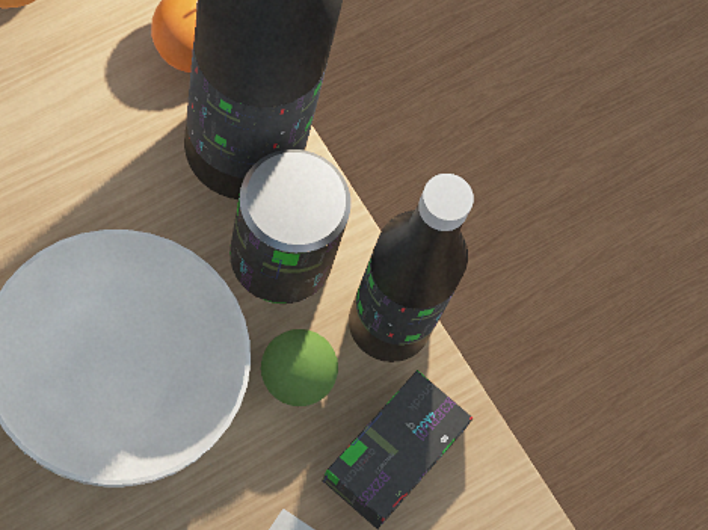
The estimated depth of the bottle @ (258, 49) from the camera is 105.2 centimetres.
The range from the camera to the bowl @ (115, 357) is 121.1 centimetres.
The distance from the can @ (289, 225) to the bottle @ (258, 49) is 14.1 centimetres.
